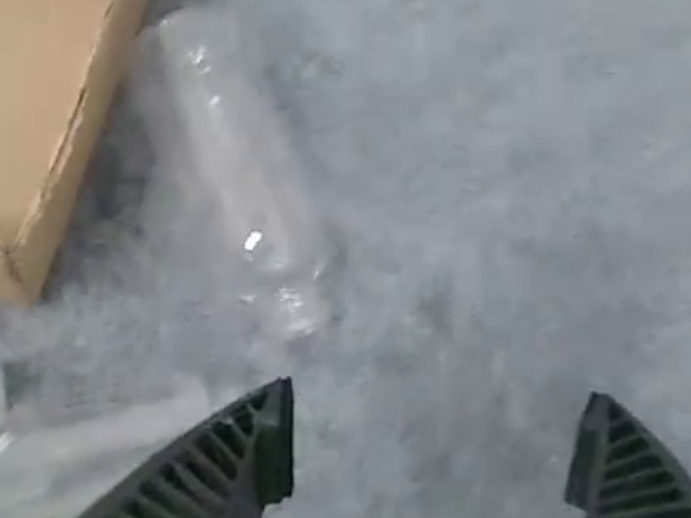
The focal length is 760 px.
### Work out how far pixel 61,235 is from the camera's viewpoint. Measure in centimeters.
24.8 cm

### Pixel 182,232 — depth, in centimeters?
26.9 cm

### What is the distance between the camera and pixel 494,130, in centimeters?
31.1 cm

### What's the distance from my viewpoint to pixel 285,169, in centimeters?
28.5 cm

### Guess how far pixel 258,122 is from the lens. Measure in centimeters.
28.9 cm

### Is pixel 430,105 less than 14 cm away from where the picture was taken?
no

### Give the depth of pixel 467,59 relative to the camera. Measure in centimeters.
32.1 cm

